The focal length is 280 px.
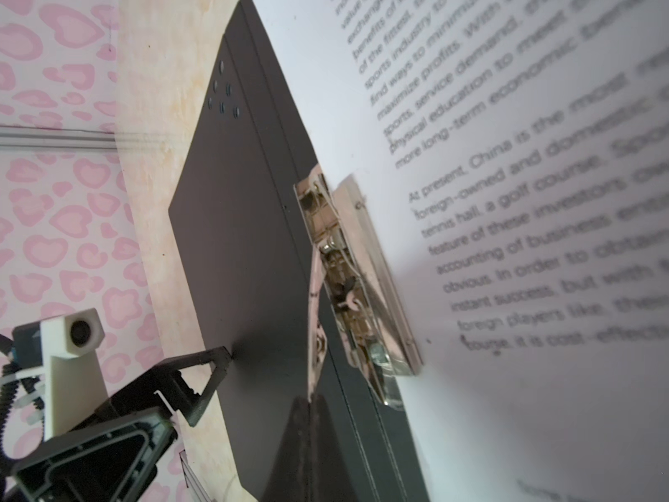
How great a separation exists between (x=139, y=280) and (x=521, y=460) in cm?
77.2

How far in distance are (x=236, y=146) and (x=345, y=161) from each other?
0.10 metres

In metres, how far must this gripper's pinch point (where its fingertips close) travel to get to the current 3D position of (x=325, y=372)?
0.05

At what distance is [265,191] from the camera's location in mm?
161

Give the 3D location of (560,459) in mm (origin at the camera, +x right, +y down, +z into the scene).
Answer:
(58, 51, 79)

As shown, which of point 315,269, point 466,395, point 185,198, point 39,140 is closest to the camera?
point 466,395

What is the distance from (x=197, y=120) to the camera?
0.22 metres

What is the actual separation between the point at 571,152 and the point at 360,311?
78 mm

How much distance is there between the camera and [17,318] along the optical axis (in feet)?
1.63

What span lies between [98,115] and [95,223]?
227 millimetres

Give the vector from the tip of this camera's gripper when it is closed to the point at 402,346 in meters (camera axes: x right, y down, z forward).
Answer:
(0.035, -0.018, 0.013)

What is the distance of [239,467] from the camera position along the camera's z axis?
28.8 cm

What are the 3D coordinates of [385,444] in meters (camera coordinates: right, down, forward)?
(0.021, 0.077, 0.122)

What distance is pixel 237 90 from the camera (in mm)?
165

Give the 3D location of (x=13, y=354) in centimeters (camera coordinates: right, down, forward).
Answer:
(-25.8, 7.8, 19.9)

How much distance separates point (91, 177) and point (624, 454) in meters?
0.87

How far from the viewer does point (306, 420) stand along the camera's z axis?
0.259 ft

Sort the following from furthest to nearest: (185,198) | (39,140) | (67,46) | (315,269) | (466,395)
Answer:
(39,140), (67,46), (185,198), (315,269), (466,395)

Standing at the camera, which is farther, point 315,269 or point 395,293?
point 315,269

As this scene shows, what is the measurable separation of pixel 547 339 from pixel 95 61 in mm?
694

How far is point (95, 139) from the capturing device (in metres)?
0.61

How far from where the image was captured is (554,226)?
0.07 meters

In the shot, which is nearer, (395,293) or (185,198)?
(395,293)

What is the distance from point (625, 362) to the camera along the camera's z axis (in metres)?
0.07

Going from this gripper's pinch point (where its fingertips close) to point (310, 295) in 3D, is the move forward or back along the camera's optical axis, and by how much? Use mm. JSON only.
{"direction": "forward", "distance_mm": 45}

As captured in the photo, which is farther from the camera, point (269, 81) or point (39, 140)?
point (39, 140)

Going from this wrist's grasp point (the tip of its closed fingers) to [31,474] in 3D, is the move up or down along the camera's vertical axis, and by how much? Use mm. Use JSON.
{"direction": "down", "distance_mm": 66}
